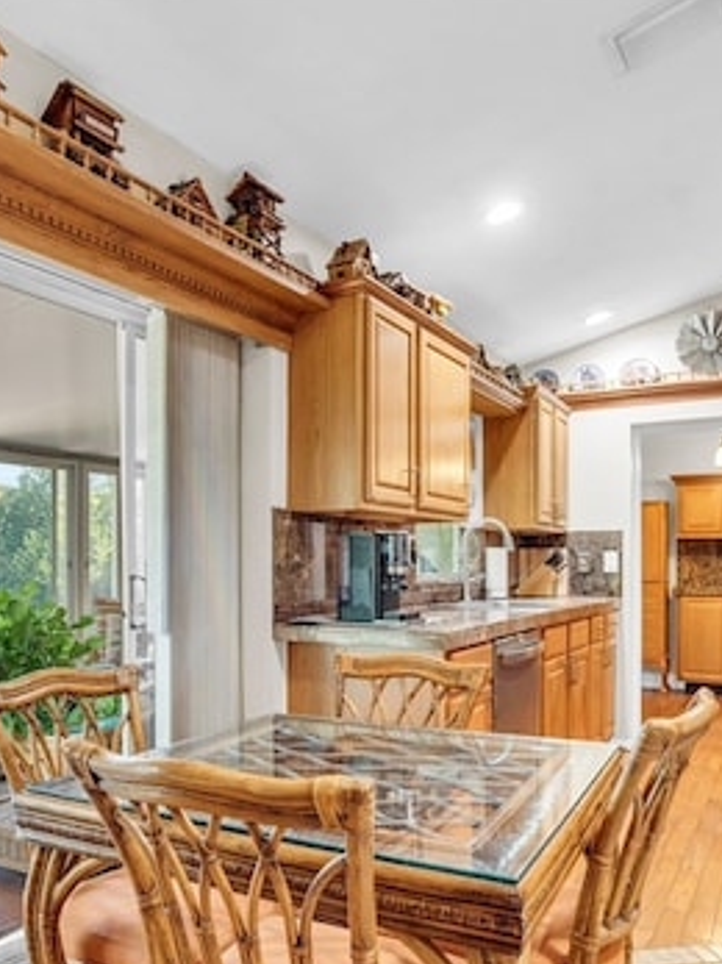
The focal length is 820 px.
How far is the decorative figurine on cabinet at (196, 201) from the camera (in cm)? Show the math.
Opposite edges: (167, 188), (219, 218)
True size ≈ 18.6 cm
Size in pixels = √((219 - 167)² + (218 - 188)²) = 60 px
Distance from the camera = focal length · true size / size in pixels = 820 · 18.6 / 60 = 254.2 cm
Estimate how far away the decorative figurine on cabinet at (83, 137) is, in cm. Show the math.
Opposite edges: (40, 121), (126, 177)
True size ≈ 26.2 cm
Size in pixels = √((126 - 40)² + (177 - 121)²) = 103 px
Distance from the camera = focal length · true size / size in pixels = 820 · 26.2 / 103 = 208.6 cm
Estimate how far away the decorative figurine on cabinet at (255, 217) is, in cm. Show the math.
Opposite edges: (229, 191), (284, 230)
True size ≈ 23.1 cm
Size in pixels = √((284 - 229)² + (230 - 191)²) = 67 px
Distance from the camera = focal length · true size / size in pixels = 820 · 23.1 / 67 = 282.7 cm
